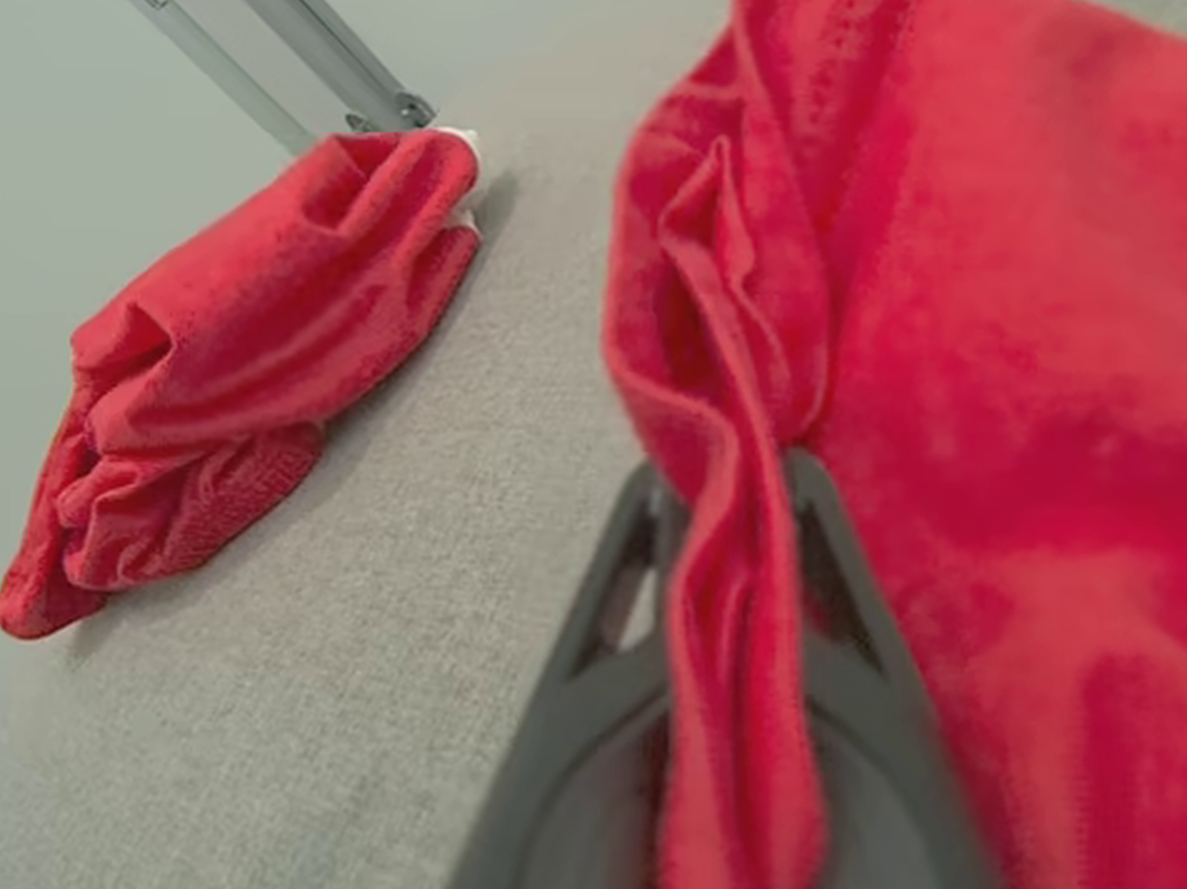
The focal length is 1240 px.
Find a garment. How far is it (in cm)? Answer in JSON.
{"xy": [283, 308], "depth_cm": 35.9}
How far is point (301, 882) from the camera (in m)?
0.266
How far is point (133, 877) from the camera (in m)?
0.314
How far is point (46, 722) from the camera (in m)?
0.411
